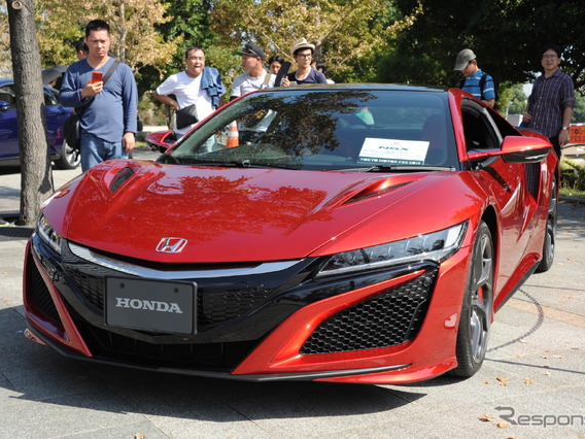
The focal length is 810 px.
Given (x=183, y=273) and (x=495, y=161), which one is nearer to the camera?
(x=183, y=273)

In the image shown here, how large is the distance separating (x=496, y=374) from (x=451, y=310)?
27.8 inches

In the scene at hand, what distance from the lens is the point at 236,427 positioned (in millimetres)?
3097

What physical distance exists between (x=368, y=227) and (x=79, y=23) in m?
37.4

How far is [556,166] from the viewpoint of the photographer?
644cm

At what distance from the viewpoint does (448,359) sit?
3.39m

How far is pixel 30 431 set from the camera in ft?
9.95

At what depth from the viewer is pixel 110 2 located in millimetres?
32685

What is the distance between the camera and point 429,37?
67.3ft

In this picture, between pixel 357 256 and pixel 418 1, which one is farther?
pixel 418 1

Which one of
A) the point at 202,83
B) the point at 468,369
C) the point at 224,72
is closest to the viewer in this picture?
the point at 468,369

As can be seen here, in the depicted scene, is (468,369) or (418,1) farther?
(418,1)

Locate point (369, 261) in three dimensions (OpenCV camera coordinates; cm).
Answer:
(29, 16, 310)

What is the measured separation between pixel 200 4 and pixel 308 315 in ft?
160

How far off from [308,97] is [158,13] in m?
31.2

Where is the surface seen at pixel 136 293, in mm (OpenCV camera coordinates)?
(-602, 284, 3129)

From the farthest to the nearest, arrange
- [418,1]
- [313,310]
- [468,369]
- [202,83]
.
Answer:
[418,1] → [202,83] → [468,369] → [313,310]

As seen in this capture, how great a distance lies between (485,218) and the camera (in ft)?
12.9

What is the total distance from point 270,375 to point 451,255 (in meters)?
0.87

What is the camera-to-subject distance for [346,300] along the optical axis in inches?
121

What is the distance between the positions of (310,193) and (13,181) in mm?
10164

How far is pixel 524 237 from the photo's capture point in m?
4.96

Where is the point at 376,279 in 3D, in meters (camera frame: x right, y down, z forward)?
(0.32, 0.23, 3.07)
